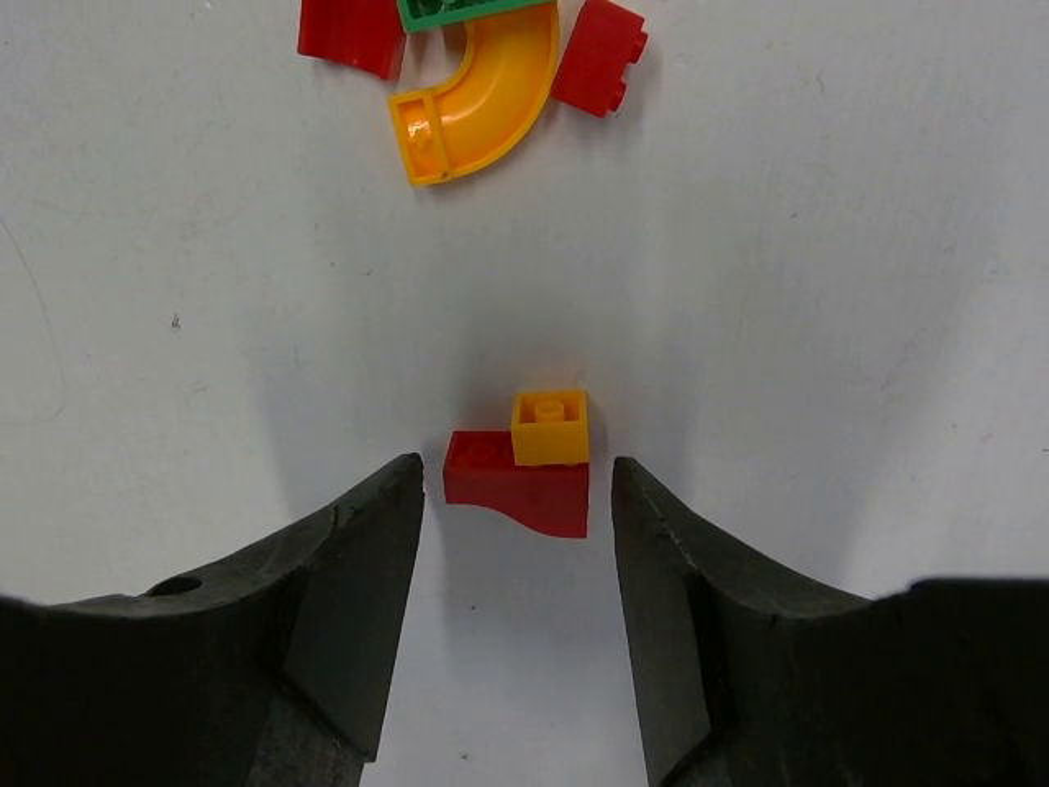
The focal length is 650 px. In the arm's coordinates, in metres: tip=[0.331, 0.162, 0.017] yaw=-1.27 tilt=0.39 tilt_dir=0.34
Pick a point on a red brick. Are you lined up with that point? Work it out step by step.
Red brick: pixel (523, 494)
Where the gripper would land: (514, 470)
Offset right in the picture ≈ 0.003 m
Offset up in the picture ≈ 0.000 m
Picture right, in the arm's axes = (cos(yaw), sin(yaw)) = (cos(-1.27), sin(-1.27)) = (0.296, -0.955)
Picture up, in the arm's axes = (-sin(yaw), cos(yaw)) = (0.955, 0.296)
Move = offset right × picture right + offset up × picture up = 0.003 × (0.296, -0.955) + 0.000 × (0.955, 0.296) = (0.001, -0.003) m
Goal = tip + move = (0.331, 0.162) + (0.001, -0.003) = (0.332, 0.159) m
Length of the move = √(0.001² + (-0.003)²) = 0.003 m
Lined up (within 0.02 m)? 0.003 < 0.02, so yes
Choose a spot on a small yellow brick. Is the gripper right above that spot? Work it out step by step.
Small yellow brick: pixel (551, 427)
Where the gripper would land: (514, 470)
Offset right in the picture ≈ 0.009 m
Offset up in the picture ≈ 0.017 m
Picture right, in the arm's axes = (cos(yaw), sin(yaw)) = (cos(-1.27), sin(-1.27)) = (0.296, -0.955)
Picture up, in the arm's axes = (-sin(yaw), cos(yaw)) = (0.955, 0.296)
Move = offset right × picture right + offset up × picture up = 0.009 × (0.296, -0.955) + 0.017 × (0.955, 0.296) = (0.019, -0.004) m
Goal = tip + move = (0.331, 0.162) + (0.019, -0.004) = (0.350, 0.158) m
Length of the move = √(0.019² + (-0.004)²) = 0.019 m
Lined up (within 0.02 m)? 0.019 < 0.02, so yes
